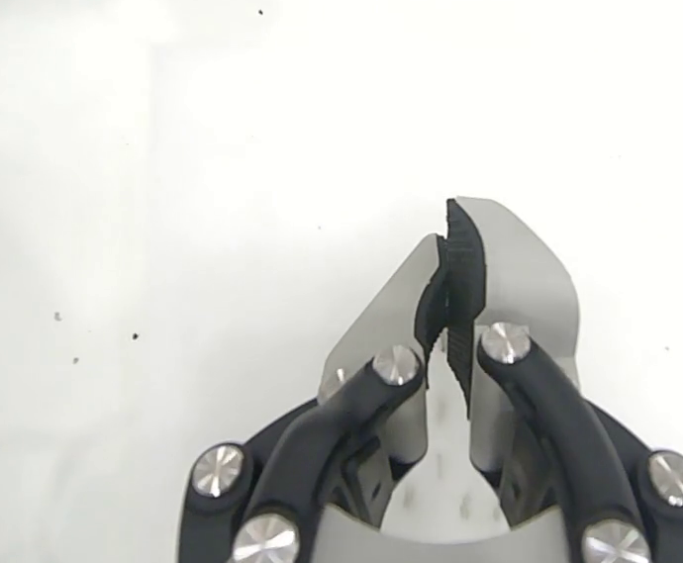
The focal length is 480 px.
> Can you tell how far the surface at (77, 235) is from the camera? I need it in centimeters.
The depth of the surface at (77, 235) is 18.8 cm.
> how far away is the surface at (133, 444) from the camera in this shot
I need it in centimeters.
The camera sees the surface at (133, 444) at a depth of 17.3 cm.
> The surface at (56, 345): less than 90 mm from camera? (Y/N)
N
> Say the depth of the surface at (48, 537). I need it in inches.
From the lens, the surface at (48, 537) is about 6.8 in away.
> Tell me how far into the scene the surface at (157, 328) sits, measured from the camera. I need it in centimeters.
The surface at (157, 328) lies at roughly 17.9 cm from the camera.
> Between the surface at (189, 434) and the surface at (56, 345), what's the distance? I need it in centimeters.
The straight-line distance between the surface at (189, 434) and the surface at (56, 345) is 5.9 cm.
